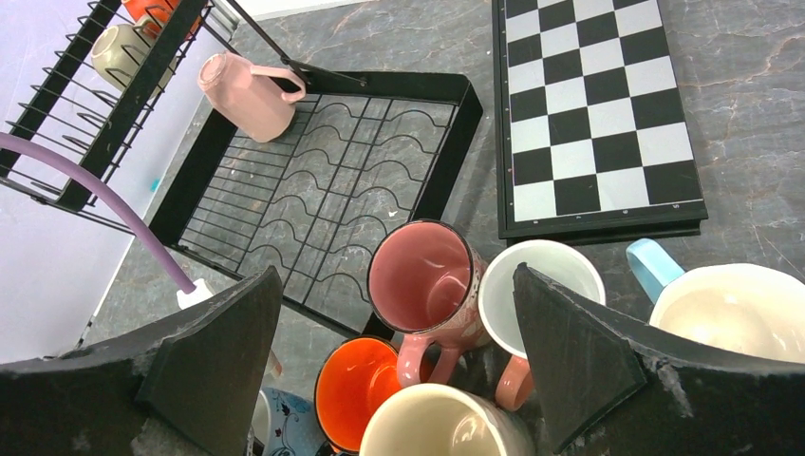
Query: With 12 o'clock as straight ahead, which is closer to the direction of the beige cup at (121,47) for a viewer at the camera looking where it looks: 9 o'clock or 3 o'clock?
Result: 9 o'clock
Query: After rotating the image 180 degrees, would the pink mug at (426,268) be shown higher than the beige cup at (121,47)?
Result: yes
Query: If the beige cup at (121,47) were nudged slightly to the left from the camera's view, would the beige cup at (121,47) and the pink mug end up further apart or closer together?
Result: further apart
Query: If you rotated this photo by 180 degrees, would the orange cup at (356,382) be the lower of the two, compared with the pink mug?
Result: no
